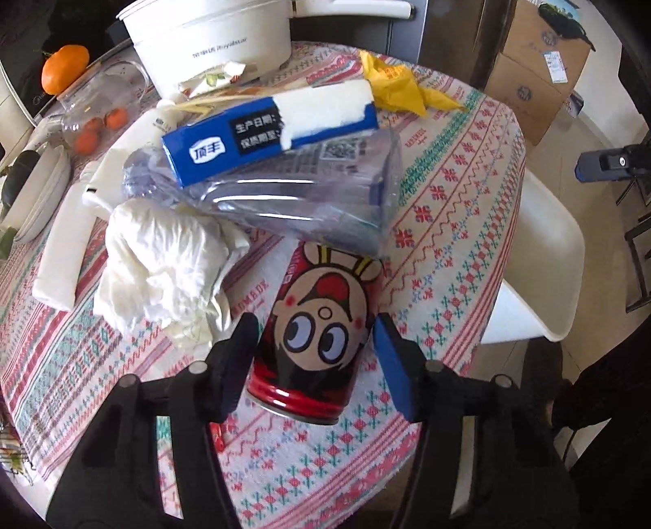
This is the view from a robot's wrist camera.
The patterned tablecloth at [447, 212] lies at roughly 175 mm from the camera.
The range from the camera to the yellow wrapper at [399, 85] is 195 mm.
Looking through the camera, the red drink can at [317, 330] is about 98 mm away.
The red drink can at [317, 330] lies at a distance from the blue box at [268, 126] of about 83 mm.
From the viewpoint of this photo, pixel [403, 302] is 150 mm away.
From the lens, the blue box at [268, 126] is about 85 mm away.
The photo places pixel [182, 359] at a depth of 138 mm.
